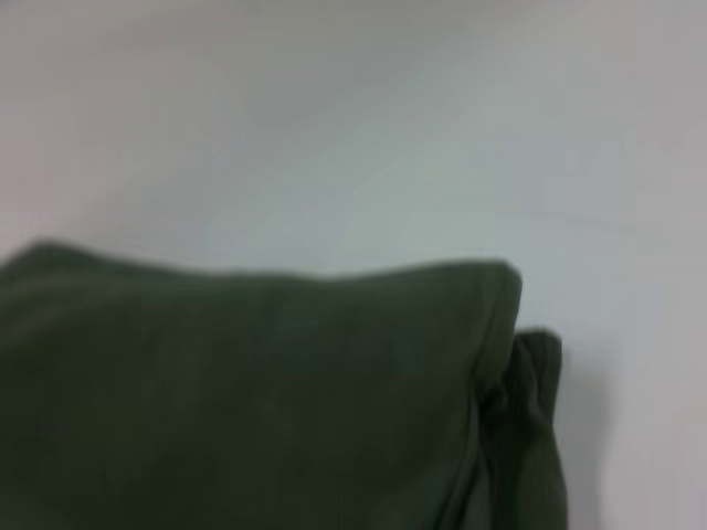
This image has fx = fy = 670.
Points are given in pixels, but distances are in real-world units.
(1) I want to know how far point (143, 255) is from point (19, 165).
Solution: ~16.9 centimeters
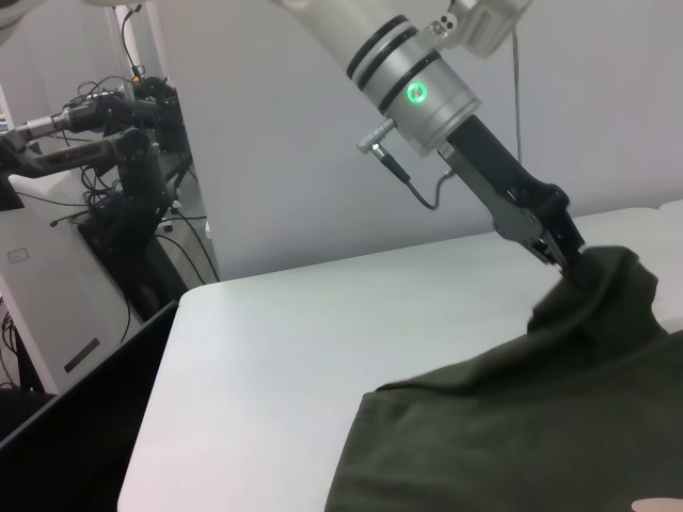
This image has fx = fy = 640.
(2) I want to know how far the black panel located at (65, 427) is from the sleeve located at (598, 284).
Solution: ~48.3 centimeters
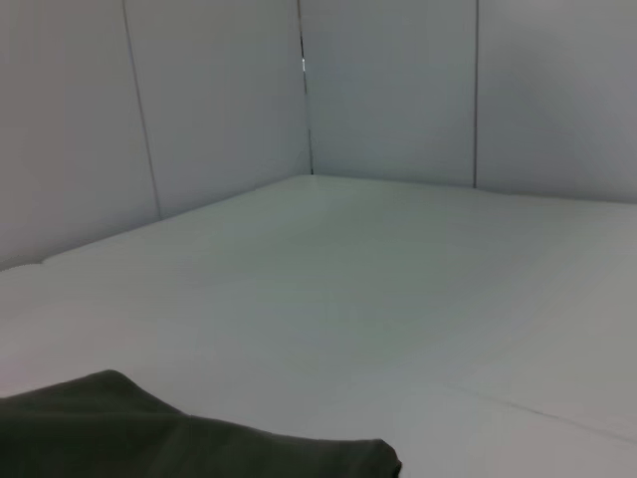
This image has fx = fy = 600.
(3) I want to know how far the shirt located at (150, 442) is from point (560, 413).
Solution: ~28.4 centimeters
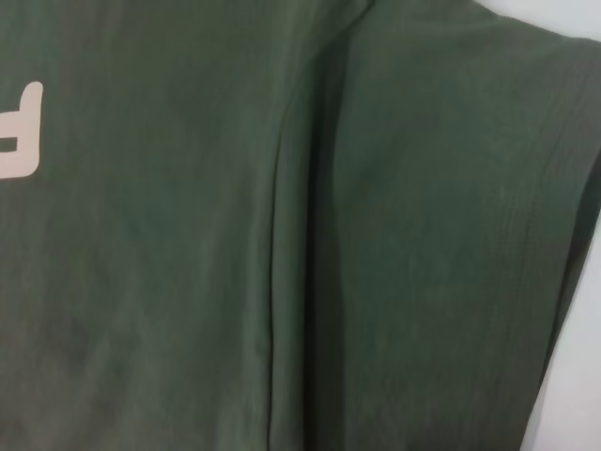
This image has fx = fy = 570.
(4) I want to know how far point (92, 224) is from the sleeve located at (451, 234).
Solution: ~15.5 centimeters
